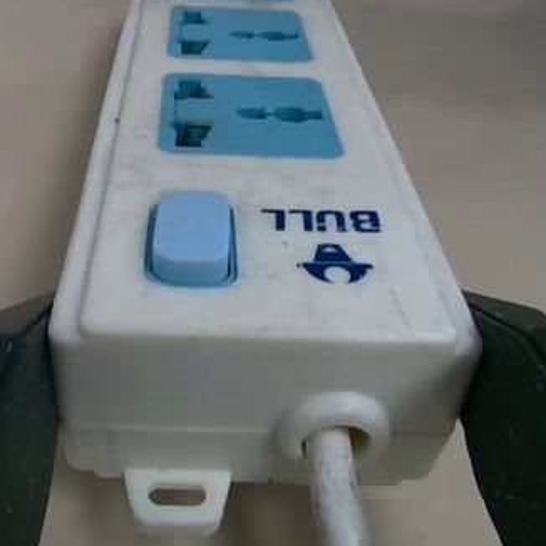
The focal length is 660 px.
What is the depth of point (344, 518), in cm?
8.4
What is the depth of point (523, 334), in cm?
7.8
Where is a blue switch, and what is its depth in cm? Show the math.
Pixel: (193, 240)
Edges: (149, 238), (233, 238)
Size in pixels = 233 - 149 = 84 px
Actual size ≈ 1.2 cm
Distance = focal length × actual size / size in pixels = 660 × 1.2 / 84 = 9.4 cm
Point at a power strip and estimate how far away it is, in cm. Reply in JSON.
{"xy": [260, 295], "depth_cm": 8.9}
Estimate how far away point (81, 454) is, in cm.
9.9
